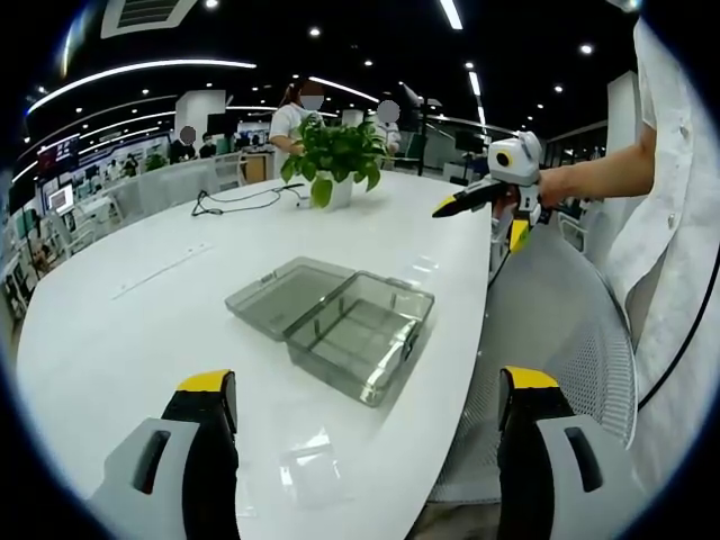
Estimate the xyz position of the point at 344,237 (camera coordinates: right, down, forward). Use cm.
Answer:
(-4.9, -7.4, 55.9)

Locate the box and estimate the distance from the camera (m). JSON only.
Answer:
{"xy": [339, 321], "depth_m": 0.310}

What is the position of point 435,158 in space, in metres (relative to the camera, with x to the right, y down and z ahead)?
(1.658, -2.613, 4.984)

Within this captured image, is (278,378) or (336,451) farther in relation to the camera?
(278,378)

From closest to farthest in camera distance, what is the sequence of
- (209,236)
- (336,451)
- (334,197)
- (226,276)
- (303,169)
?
(336,451), (226,276), (209,236), (303,169), (334,197)

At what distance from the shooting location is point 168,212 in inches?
28.36

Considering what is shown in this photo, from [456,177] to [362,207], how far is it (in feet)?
16.588

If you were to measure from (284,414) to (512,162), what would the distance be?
0.432 m

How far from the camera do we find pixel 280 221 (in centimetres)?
63.4

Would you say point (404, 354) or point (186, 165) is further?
point (186, 165)

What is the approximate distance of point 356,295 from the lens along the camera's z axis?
0.342m

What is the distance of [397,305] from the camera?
0.327m

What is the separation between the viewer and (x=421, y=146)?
1.941m

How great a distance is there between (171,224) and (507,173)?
92.3cm

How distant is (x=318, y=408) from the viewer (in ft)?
0.648

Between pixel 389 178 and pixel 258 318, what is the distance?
144.3 cm

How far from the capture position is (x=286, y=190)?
0.994 m

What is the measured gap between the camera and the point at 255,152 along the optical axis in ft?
12.677
